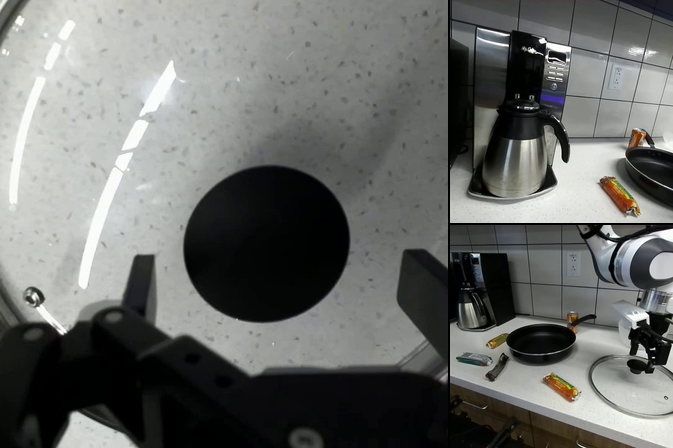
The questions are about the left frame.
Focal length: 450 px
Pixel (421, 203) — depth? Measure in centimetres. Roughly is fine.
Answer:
23 centimetres
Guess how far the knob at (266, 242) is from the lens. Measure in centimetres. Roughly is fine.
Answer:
15 centimetres
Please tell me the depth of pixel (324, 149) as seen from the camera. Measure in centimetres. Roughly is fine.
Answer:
22 centimetres
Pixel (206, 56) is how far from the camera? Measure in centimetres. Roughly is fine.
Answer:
20 centimetres
